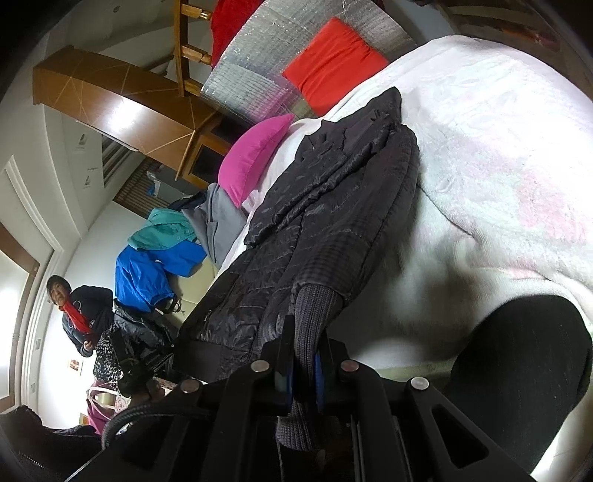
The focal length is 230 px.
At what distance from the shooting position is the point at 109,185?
3.100 metres

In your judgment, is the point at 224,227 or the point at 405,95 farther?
the point at 224,227

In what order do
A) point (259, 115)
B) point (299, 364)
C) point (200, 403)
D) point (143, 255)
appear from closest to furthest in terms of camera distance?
point (200, 403) → point (299, 364) → point (143, 255) → point (259, 115)

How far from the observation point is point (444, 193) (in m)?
0.215

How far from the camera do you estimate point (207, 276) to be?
0.967m

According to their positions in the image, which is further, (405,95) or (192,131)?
(192,131)

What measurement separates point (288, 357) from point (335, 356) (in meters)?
0.019

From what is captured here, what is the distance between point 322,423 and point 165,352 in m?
0.401

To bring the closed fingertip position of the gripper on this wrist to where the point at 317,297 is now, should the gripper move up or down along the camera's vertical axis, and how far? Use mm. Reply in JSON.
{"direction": "up", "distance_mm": 19}

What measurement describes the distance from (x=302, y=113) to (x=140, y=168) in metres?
4.241

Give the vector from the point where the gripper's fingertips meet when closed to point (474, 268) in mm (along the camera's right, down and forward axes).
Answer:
(153, -30, 29)

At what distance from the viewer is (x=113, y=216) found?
323.9cm

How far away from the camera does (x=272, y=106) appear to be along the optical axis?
100.5cm

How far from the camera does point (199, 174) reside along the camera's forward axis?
1.252m

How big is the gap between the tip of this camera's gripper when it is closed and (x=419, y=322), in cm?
12.5

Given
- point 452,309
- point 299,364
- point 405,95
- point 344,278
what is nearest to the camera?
point 299,364

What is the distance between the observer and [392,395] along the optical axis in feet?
0.214

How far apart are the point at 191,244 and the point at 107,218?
3.884m

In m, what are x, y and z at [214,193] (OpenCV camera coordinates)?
(-0.418, -0.325, 1.023)

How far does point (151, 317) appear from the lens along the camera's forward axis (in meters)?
0.824

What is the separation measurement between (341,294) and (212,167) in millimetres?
1340

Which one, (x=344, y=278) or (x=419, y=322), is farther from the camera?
(x=419, y=322)

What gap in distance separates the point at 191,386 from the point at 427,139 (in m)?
0.373

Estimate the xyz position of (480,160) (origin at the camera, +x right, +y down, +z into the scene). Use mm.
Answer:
(205, -114, 181)

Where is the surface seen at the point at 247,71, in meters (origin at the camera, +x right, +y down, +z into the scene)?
(-0.255, -0.925, 0.807)

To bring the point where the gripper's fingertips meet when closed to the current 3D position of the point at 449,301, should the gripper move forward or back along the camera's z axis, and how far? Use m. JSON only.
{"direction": "forward", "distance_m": 0.040}

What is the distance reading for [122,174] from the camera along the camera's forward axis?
327.5 cm
